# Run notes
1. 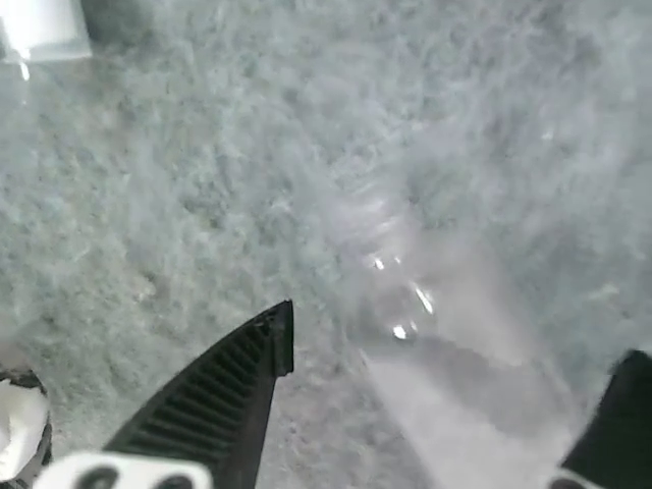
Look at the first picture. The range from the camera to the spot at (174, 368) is 6.6 inches.
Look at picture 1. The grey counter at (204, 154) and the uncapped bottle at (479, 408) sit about 4.5 inches from each other.
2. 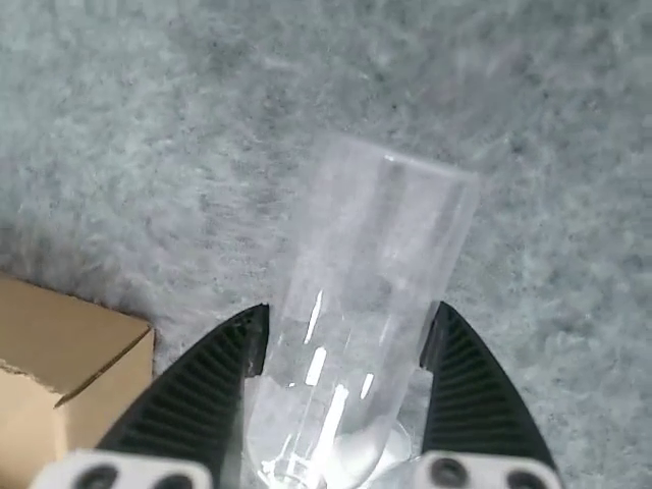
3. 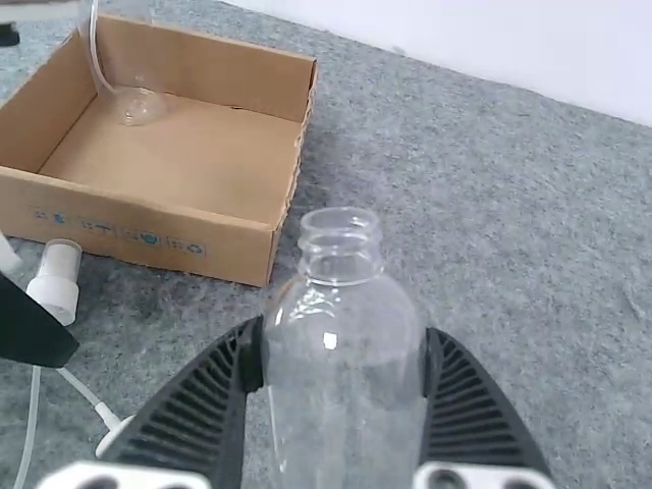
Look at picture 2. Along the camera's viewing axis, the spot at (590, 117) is 5.2 inches out.
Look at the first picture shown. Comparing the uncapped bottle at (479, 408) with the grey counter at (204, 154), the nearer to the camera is the grey counter.
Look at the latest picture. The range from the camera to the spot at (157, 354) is 10.9 inches.
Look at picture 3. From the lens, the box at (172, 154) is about 14.4 inches away.
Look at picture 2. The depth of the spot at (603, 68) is 5.1 inches.
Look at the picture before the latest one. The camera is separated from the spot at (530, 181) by 5.6 inches.
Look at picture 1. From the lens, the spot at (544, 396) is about 5.6 inches away.
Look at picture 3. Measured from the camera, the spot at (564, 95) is 20.6 inches away.
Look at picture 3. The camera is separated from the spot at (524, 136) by 18.8 inches.
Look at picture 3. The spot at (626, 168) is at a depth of 18.8 inches.
